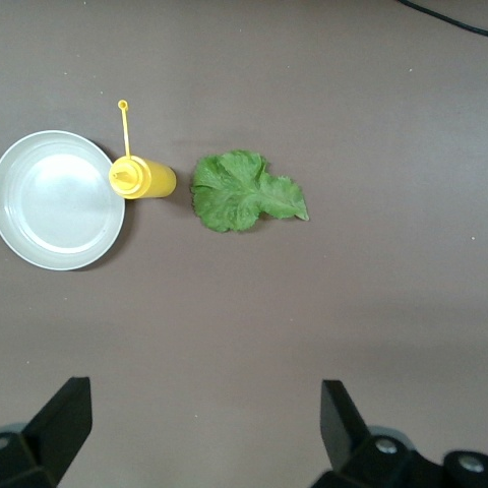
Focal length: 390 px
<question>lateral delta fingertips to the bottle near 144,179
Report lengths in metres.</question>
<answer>Left 0.086 m</answer>
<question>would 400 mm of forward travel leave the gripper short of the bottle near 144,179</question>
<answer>No</answer>
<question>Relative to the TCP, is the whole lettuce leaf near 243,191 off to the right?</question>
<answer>Yes</answer>
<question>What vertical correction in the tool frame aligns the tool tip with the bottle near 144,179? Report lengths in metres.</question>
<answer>Up 0.101 m</answer>
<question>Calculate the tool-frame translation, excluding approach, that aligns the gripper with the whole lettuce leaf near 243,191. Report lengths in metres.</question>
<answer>Right 0.026 m, up 0.090 m</answer>
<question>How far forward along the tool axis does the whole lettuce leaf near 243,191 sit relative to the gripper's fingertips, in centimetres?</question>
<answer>40.4 cm</answer>
